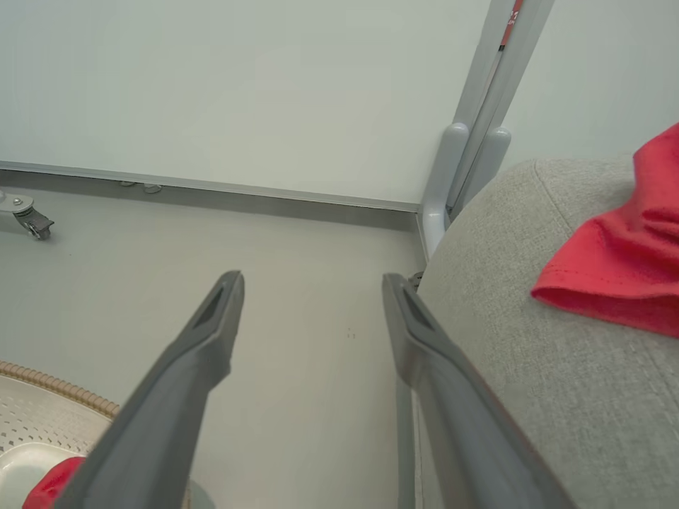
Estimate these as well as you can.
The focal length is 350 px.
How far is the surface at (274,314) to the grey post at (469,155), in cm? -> ~41.5 cm
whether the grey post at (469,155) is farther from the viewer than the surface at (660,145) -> yes
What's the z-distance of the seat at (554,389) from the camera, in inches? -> ~6.9 in
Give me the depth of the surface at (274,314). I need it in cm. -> ~53.8 cm
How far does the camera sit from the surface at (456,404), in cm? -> ~7.0 cm
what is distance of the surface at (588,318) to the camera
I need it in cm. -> ~18.2 cm
